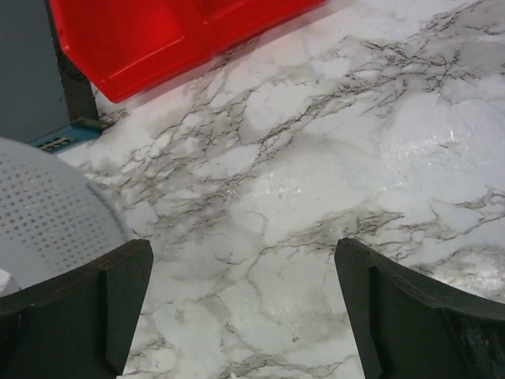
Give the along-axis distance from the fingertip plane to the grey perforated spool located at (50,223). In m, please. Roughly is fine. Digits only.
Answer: 0.04
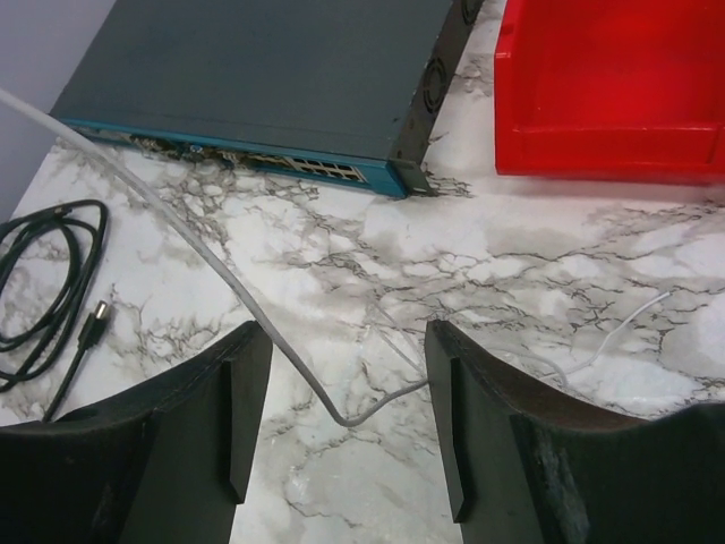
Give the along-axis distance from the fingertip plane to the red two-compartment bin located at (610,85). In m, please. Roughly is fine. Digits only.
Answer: 0.19
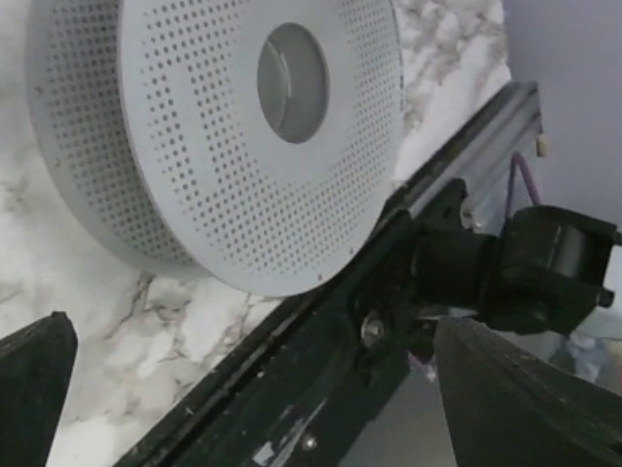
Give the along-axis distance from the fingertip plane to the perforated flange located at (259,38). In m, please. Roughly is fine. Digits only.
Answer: 0.17
